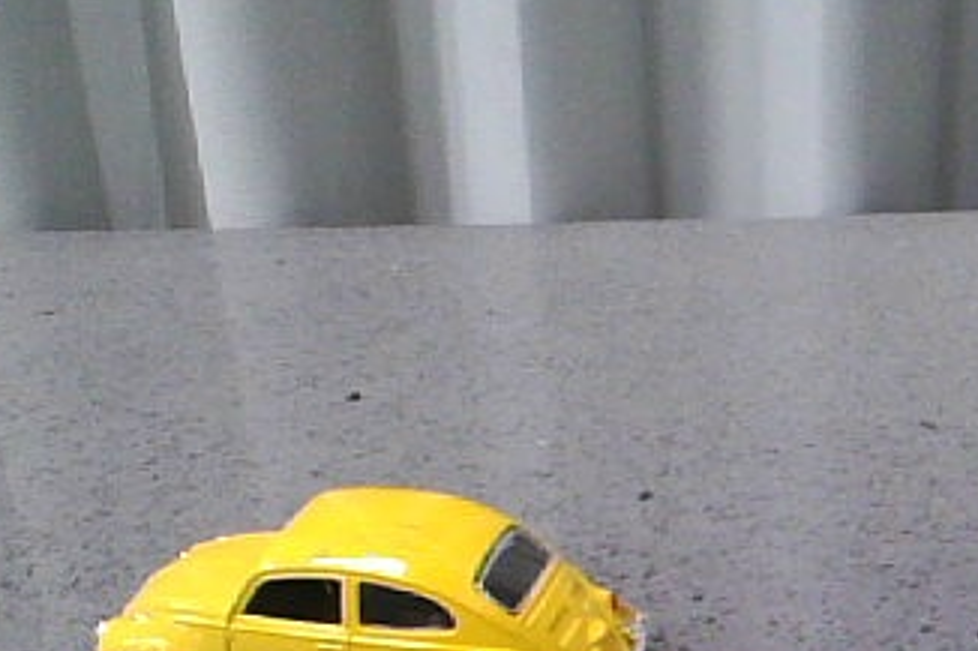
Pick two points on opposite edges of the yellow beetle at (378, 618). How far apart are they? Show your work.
Actual span ≈ 10.4 cm
Edge pixels: (140, 590), (644, 650)
Apparent span = √((644 - 140)² + (650 - 590)²) = 508 px
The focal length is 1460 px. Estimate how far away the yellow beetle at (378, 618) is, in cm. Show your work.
Depth = focal length · actual span / apparent span = 1460 · 10.4 / 508 = 29.9 cm
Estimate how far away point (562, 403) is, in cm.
45.9
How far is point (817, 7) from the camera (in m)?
0.626
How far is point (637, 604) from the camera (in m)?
0.340
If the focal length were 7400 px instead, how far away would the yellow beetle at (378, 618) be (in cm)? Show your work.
Depth = focal length · actual span / apparent span = 7400 · 10.4 / 508 = 151.5 cm
